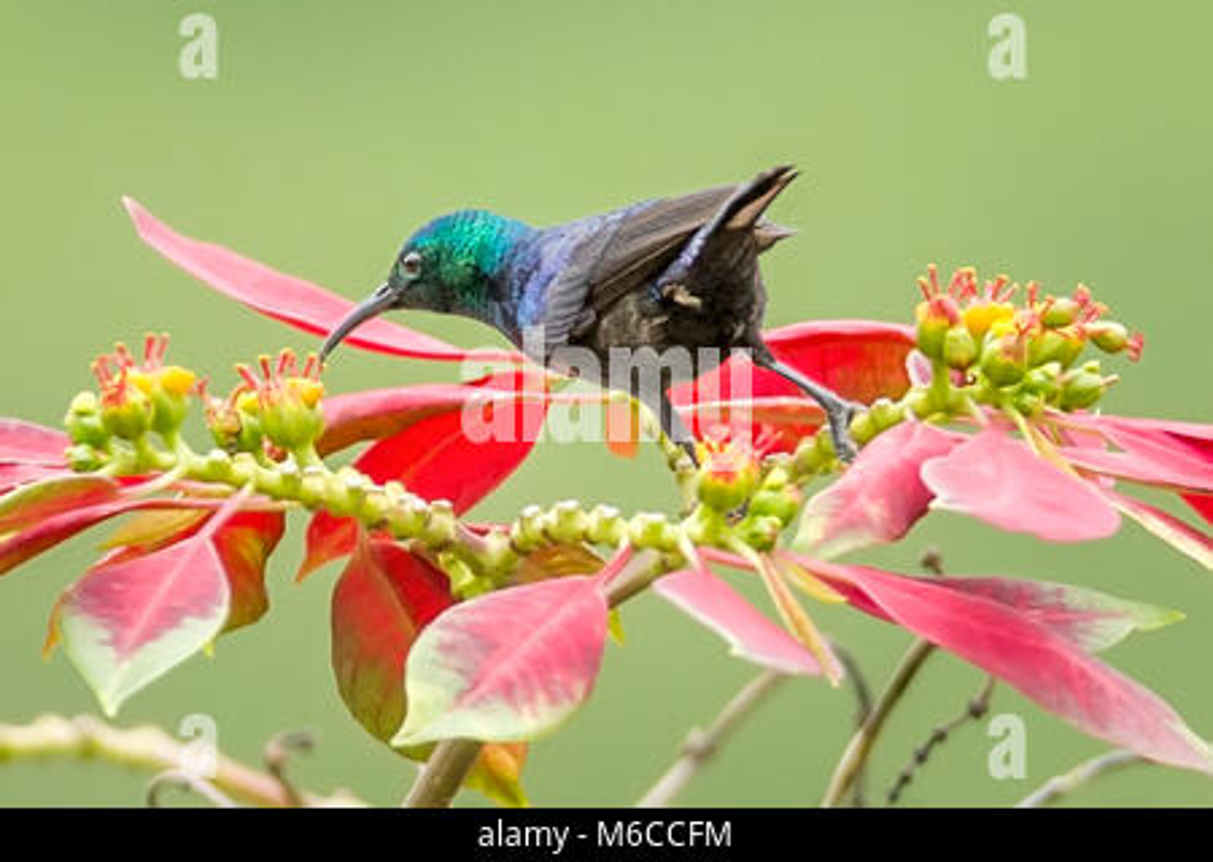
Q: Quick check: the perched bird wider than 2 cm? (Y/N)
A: Y.
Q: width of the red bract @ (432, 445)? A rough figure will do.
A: About 3 cm.
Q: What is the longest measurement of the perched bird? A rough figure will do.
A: About 11 cm.
